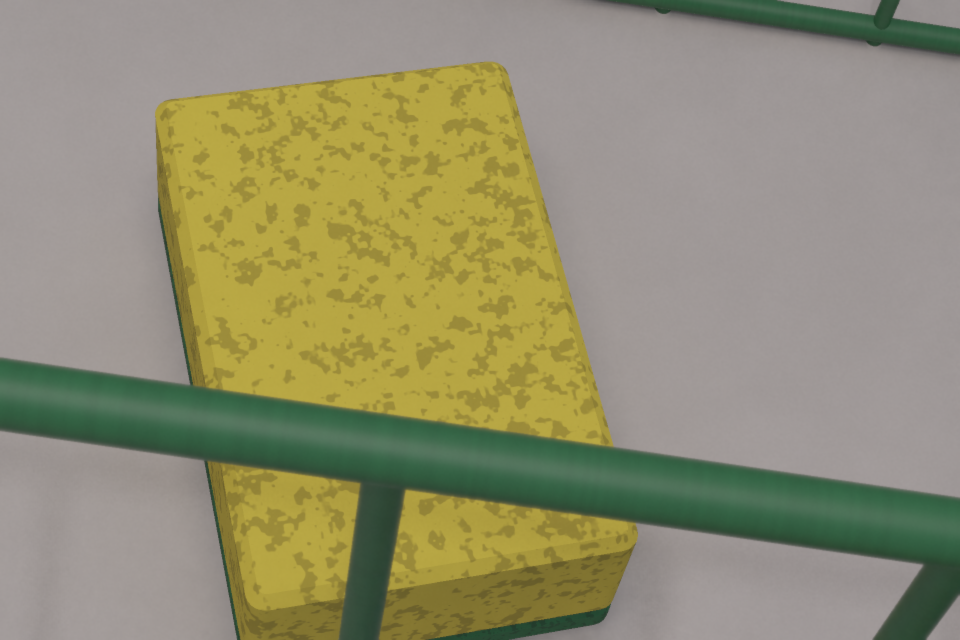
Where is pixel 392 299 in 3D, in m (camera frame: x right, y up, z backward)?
(-0.015, 0.004, -0.383)

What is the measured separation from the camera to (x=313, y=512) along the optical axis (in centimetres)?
36.1

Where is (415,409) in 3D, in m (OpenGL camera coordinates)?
(-0.011, -0.015, -0.372)

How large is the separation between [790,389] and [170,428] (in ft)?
0.888

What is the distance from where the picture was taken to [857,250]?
1.445ft

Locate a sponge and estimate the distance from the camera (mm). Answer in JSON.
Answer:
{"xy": [386, 311], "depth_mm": 381}

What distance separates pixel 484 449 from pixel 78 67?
294mm

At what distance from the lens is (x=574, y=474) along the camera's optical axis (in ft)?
0.544

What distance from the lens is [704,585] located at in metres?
0.400

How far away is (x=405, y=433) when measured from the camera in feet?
0.544

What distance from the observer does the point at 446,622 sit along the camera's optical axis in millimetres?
375

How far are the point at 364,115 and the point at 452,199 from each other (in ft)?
0.077

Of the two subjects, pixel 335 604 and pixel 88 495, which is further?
pixel 88 495

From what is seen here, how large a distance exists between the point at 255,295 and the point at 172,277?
40 millimetres

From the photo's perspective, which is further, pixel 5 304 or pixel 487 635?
pixel 5 304

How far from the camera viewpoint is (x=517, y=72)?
17.85 inches

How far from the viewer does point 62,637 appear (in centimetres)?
38.2

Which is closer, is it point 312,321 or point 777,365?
point 312,321
